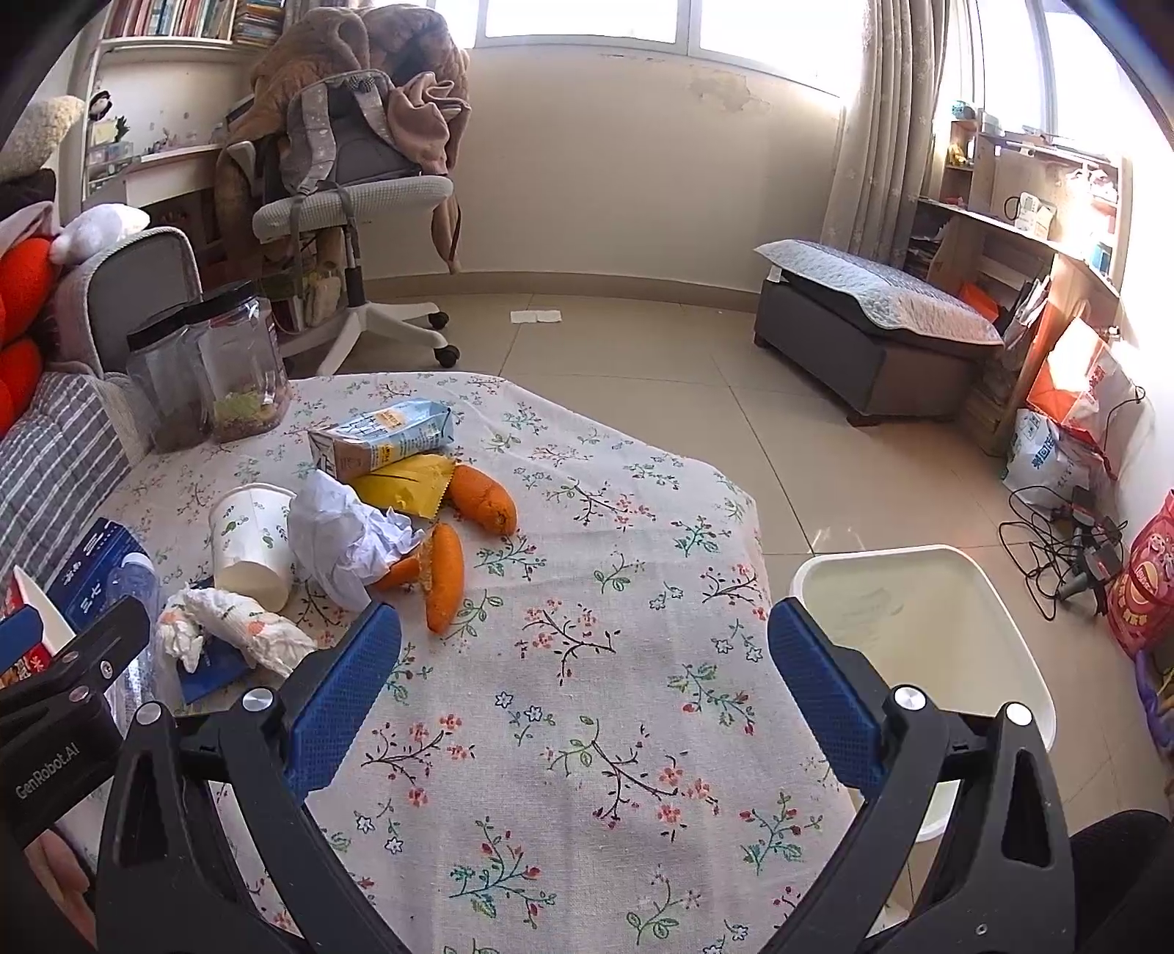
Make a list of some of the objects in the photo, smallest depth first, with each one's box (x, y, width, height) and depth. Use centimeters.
1. white paper cup: [210, 483, 86, 130], 21.3 cm
2. crumpled white tissue: [288, 470, 135, 141], 22.4 cm
3. orange carrot: [375, 548, 45, 42], 25.3 cm
4. orange carrot: [420, 523, 44, 112], 26.3 cm
5. orange carrot: [446, 463, 71, 73], 31.1 cm
6. yellow snack wrapper: [344, 454, 112, 66], 31.7 cm
7. white trash bin: [791, 545, 265, 296], 33.2 cm
8. clear plastic jar: [195, 281, 95, 162], 37.2 cm
9. gray storage ottoman: [754, 276, 237, 148], 90.0 cm
10. gray office chair: [252, 175, 207, 201], 132.0 cm

